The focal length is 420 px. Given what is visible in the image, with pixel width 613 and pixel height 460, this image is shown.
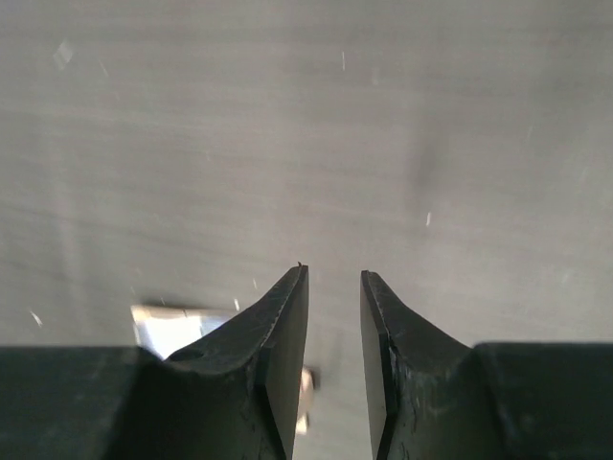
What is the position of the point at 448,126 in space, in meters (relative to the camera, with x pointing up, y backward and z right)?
(0.059, -0.231, 0.081)

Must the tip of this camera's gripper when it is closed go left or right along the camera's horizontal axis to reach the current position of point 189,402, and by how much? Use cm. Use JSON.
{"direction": "left", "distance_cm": 2.2}

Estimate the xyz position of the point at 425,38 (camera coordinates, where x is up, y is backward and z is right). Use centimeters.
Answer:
(10.5, -22.2, 6.6)

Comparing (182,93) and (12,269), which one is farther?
(12,269)

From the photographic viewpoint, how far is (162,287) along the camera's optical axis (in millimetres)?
374

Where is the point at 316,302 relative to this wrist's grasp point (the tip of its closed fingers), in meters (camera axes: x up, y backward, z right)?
(-0.036, -0.158, -0.001)

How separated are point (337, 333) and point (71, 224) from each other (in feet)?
0.89

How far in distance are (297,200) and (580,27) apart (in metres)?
0.19

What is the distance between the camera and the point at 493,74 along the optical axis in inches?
8.37

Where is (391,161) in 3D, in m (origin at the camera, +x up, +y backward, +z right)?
(0.042, -0.252, 0.052)

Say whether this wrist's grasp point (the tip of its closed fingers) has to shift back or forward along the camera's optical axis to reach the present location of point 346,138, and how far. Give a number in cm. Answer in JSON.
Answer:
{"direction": "forward", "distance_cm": 11.0}

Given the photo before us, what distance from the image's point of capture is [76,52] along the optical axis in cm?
33.3

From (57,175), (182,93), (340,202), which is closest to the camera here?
(340,202)

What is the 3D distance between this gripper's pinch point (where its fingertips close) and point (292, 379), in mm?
44

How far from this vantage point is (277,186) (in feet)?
0.96

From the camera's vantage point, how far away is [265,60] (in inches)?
10.51

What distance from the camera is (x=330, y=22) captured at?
0.794 feet

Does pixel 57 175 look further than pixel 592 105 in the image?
Yes

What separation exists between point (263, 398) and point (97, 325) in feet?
1.38

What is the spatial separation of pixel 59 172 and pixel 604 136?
41.6 centimetres

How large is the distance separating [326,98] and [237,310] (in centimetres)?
18.4

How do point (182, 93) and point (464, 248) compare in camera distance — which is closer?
point (464, 248)

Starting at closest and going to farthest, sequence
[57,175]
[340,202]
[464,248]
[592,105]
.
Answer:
[592,105] → [464,248] → [340,202] → [57,175]

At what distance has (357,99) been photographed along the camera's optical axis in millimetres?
249

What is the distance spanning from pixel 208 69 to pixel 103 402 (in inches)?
11.31

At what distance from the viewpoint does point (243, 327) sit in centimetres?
9.2

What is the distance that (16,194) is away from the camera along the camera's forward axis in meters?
0.42
